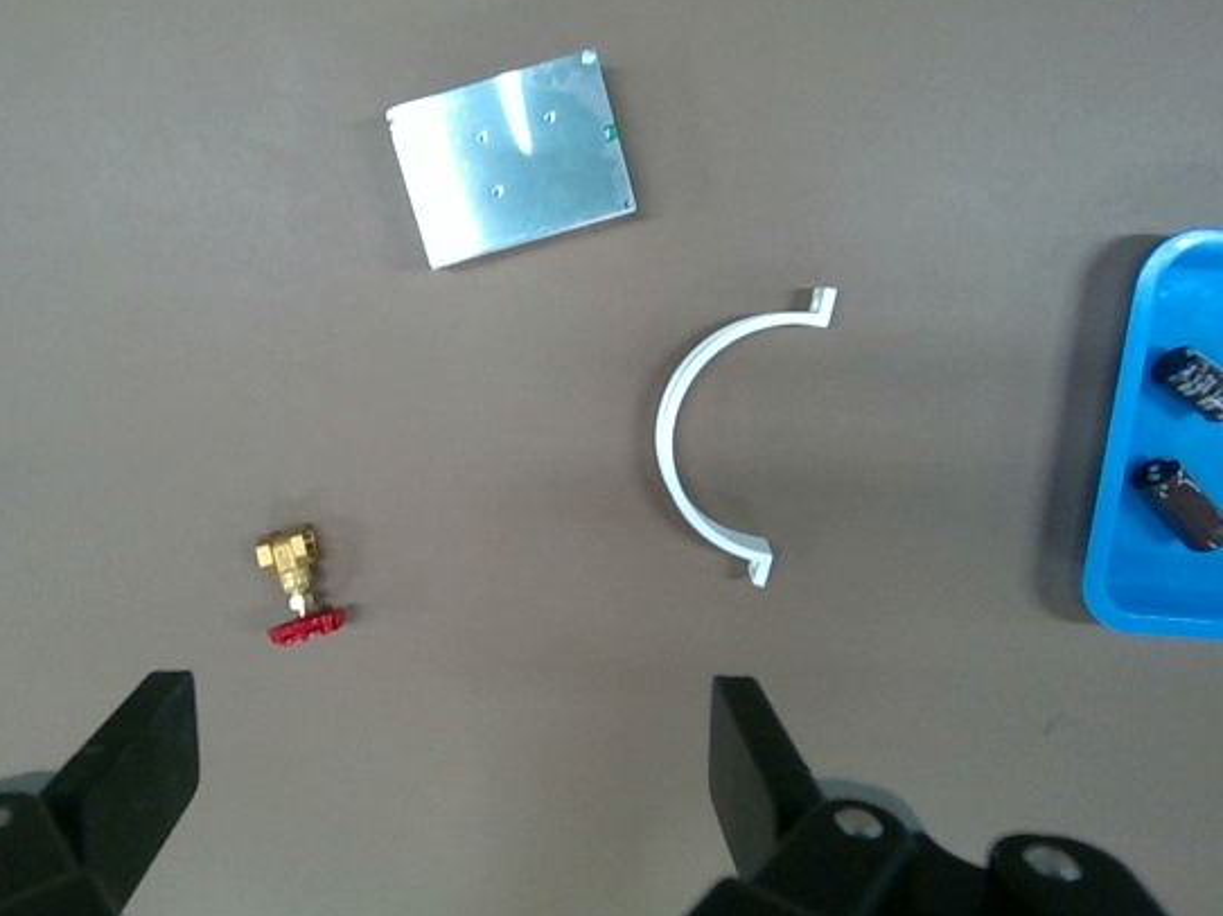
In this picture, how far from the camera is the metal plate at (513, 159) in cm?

52.5 cm

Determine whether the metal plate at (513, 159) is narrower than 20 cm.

yes

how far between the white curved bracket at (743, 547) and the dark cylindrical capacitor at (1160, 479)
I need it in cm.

27.0 cm

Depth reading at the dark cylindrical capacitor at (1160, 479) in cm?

55.7 cm

